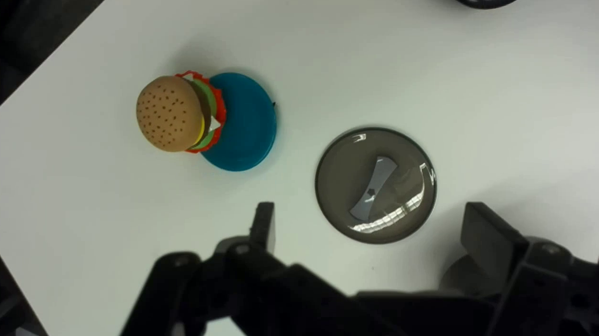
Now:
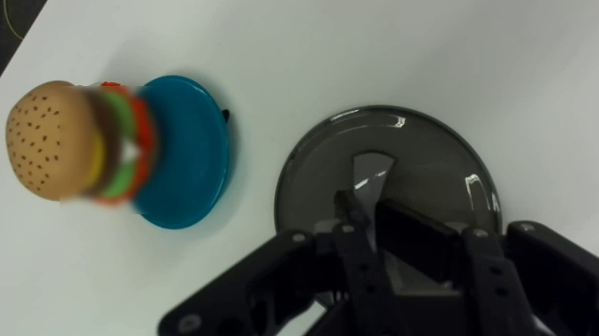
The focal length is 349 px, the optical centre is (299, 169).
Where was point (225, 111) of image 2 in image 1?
[274, 103]
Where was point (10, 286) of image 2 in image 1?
[82, 199]
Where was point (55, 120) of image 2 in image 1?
[181, 107]
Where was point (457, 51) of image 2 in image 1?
[414, 93]
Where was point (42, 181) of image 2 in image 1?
[169, 142]
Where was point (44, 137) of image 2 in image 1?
[174, 117]
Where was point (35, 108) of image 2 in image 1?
[167, 97]
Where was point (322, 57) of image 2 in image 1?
[339, 80]
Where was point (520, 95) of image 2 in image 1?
[439, 122]
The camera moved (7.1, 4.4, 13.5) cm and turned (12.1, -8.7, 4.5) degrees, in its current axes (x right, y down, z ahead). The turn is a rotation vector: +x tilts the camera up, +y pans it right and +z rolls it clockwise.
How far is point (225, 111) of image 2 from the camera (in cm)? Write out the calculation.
Same point in image 1: (274, 103)
Lens distortion: small
With the camera's turn undone = (274, 103) rotated by (-12.1, 8.7, -4.5) degrees = (325, 178)
Parallax in x = 325 - 225 = 100 px
Pixels from centre = 325 - 299 = 26 px
Depth = (focal length * move right - pixels from centre * move ahead) / parallax = (349 * 7.1 - 26 * 13.5) / 100 = (2477.9 - 351) / 100 = 2126.9 / 100 = 21.3 cm
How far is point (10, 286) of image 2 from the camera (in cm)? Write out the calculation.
Same point in image 1: (82, 199)
Lens distortion: small
With the camera's turn undone = (82, 199) rotated by (-12.1, 8.7, -4.5) degrees = (148, 285)
Parallax in x = 148 - 10 = 138 px
Pixels from centre = 148 - 299 = -151 px
Depth = (focal length * move right - pixels from centre * move ahead) / parallax = (349 * 7.1 - (-151) * 13.5) / 138 = (2477.9 - (-2038.5)) / 138 = 4516.4 / 138 = 32.7 cm
